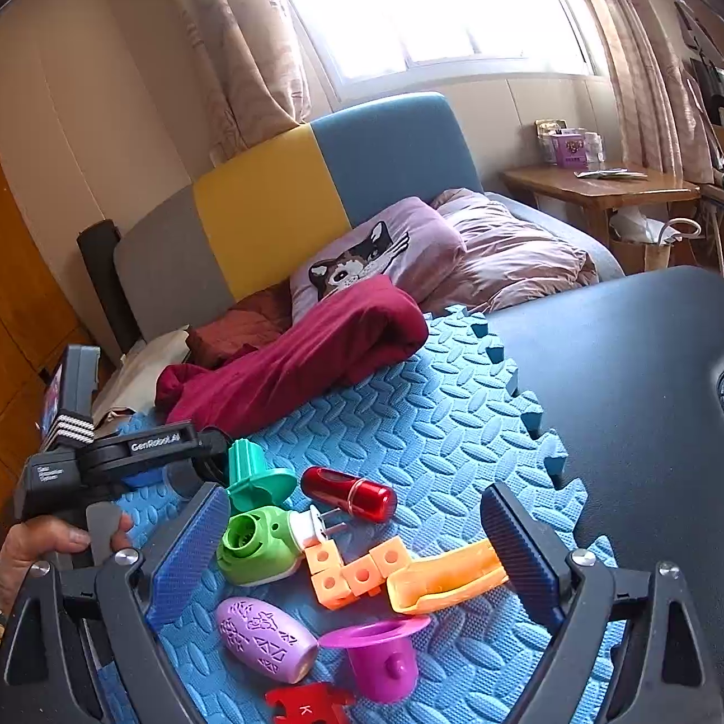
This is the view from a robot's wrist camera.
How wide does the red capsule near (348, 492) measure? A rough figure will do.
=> 24 mm
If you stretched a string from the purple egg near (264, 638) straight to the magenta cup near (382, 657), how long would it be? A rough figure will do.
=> 71 mm
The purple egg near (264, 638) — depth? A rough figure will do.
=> 152 mm
